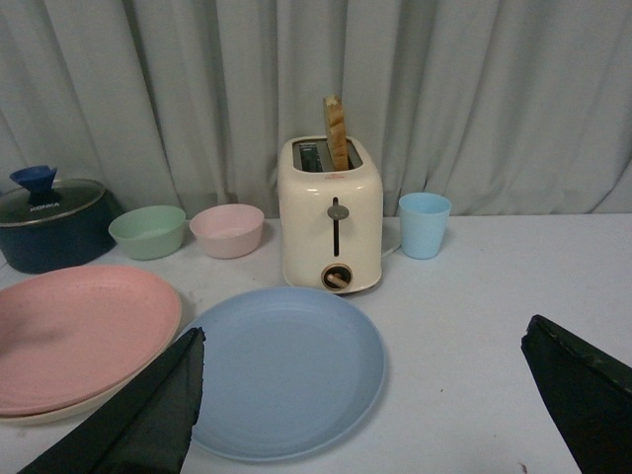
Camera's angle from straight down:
61 degrees
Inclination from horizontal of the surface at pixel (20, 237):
84 degrees
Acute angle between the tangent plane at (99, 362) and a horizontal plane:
0 degrees
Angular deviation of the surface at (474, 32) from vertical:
4 degrees
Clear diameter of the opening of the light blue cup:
2.9 inches
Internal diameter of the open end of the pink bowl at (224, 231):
4.0 inches
